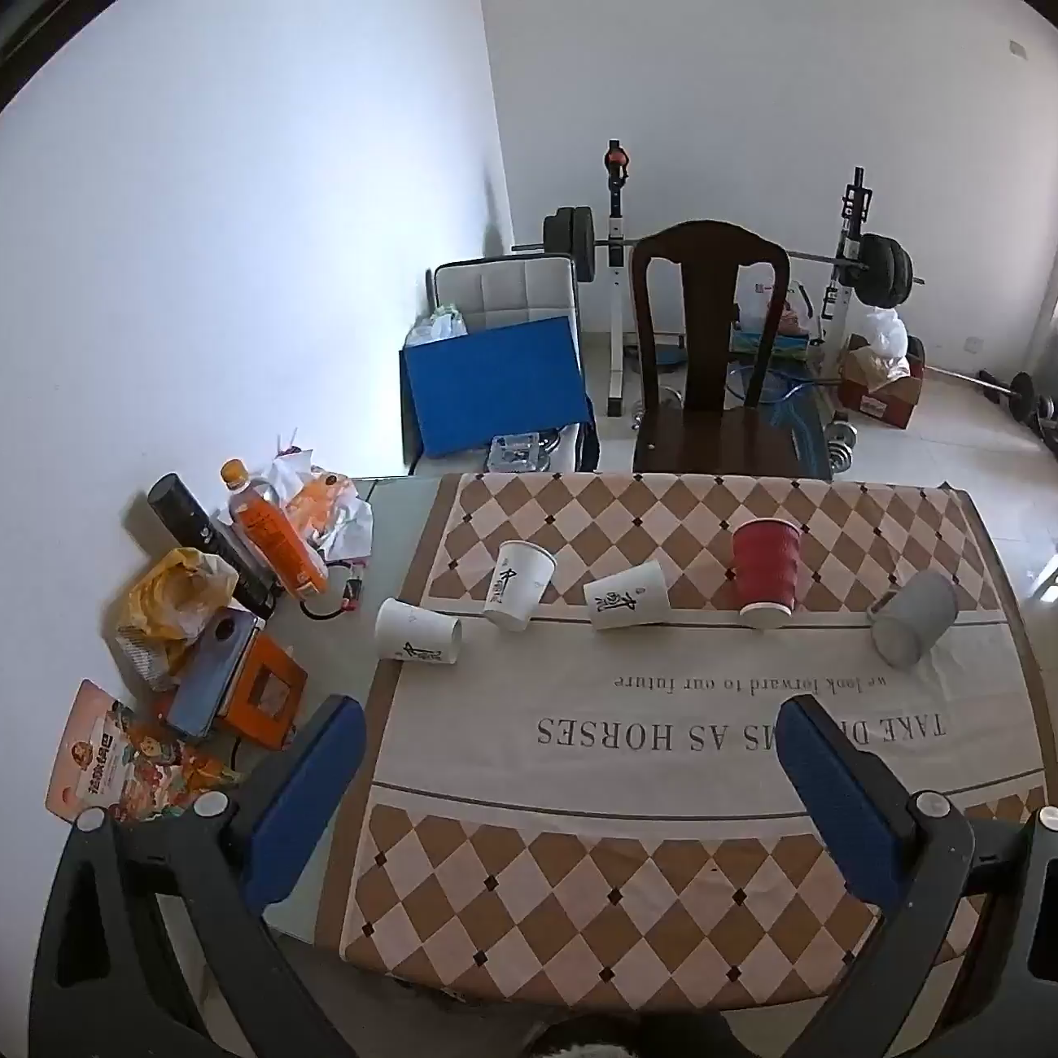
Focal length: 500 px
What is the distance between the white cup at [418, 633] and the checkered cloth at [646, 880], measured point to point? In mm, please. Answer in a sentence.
A straight line from the white cup at [418, 633] to the checkered cloth at [646, 880] would be 351 millimeters long.

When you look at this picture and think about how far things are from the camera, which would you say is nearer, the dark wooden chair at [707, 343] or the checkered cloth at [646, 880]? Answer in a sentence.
When the dark wooden chair at [707, 343] and the checkered cloth at [646, 880] are compared by distance to the camera, the closer is the checkered cloth.

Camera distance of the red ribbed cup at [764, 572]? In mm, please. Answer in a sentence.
In camera coordinates, the red ribbed cup at [764, 572] has a depth of 528 millimeters.

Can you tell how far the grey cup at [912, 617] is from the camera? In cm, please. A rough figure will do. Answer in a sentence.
Along the camera's viewing axis, the grey cup at [912, 617] is 46 centimeters out.

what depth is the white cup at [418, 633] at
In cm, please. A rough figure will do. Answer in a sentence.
Along the camera's viewing axis, the white cup at [418, 633] is 53 centimeters out.

